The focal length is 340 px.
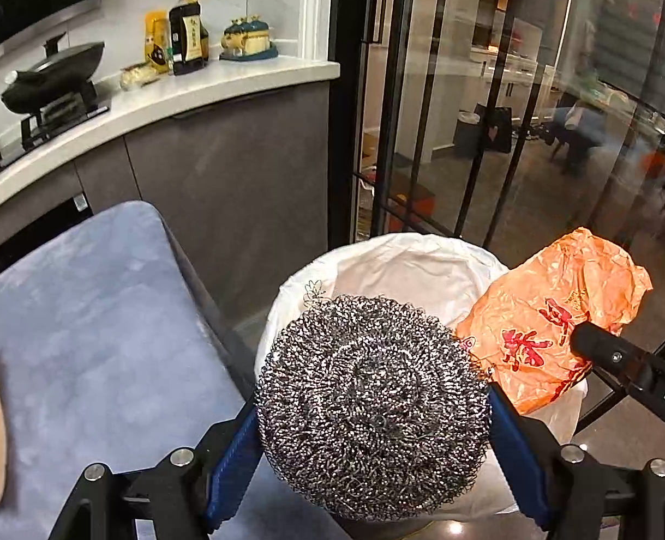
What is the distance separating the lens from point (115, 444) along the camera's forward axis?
168mm

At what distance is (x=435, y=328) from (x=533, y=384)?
0.10 meters

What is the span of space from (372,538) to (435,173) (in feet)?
2.31

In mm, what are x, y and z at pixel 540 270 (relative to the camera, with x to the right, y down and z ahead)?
(132, -2, 185)

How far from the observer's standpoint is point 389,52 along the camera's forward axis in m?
0.62

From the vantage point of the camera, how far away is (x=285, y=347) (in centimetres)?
10.3

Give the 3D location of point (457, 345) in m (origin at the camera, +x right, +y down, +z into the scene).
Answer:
(0.040, 0.024, 0.102)

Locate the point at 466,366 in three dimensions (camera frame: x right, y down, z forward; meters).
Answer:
(0.042, 0.030, 0.097)

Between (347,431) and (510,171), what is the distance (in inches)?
23.62

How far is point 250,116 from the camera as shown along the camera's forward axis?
2.297 feet

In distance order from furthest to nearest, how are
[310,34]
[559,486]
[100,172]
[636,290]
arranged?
1. [310,34]
2. [100,172]
3. [636,290]
4. [559,486]

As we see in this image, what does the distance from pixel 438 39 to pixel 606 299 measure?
624mm

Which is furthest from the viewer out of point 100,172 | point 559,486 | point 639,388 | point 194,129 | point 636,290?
point 194,129

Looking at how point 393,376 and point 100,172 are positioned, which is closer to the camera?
point 393,376

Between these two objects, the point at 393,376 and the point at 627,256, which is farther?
the point at 627,256

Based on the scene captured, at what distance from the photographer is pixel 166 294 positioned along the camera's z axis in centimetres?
26.6

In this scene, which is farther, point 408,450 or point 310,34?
point 310,34

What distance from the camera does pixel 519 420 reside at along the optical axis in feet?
0.25

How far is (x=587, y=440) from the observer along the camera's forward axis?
2.466ft

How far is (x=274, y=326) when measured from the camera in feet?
0.77

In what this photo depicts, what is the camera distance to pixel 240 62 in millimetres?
831

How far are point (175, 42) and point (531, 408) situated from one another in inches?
41.65

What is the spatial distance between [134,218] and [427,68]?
0.61 metres
